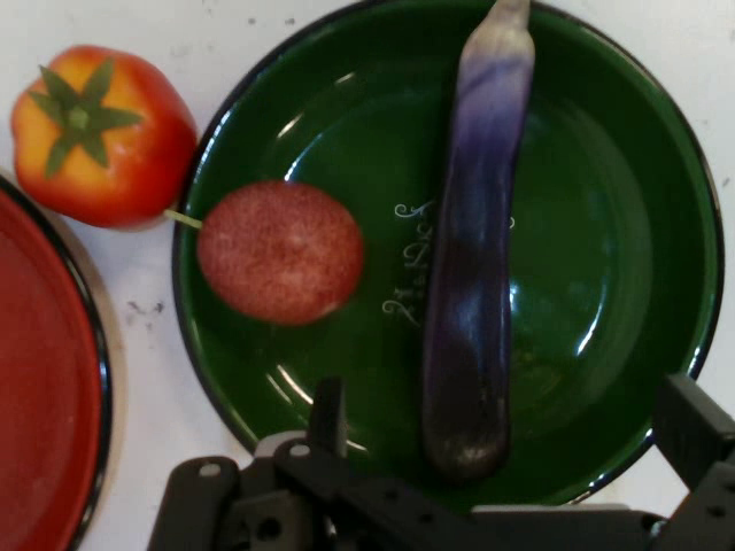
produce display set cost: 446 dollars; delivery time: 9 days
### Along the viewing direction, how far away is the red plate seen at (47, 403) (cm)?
~32.5 centimeters.

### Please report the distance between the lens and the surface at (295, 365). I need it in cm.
~32.0 centimeters.

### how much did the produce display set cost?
446 dollars

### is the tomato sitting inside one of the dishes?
no, it's on the white surface.

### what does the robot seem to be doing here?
moving toy-like produce between dishes

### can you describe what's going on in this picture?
a dark gripper is reaching over a green dish that holds a long purple eggplant and a round, speckled reddish item with a thin stem. a red and orange tomato with a green leafy top sits beside it on a white surface. part of a red dish with a dark rim shows at the left edge.

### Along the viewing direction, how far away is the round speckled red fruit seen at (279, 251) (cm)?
~26.4 centimeters.

